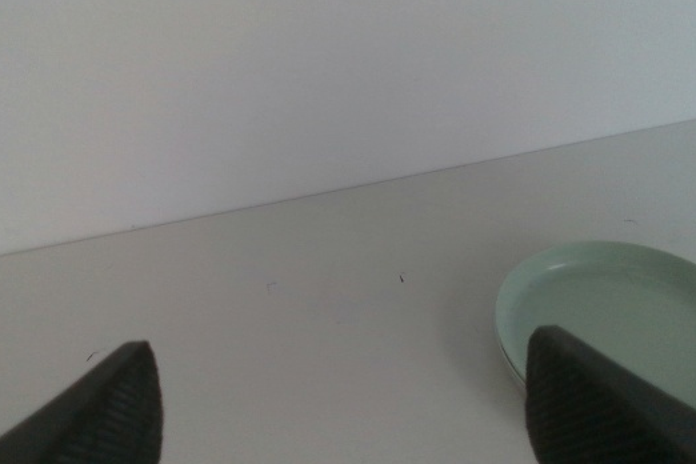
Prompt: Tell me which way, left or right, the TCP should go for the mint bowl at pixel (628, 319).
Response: Right.

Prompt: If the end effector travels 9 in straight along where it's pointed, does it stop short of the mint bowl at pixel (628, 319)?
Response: yes

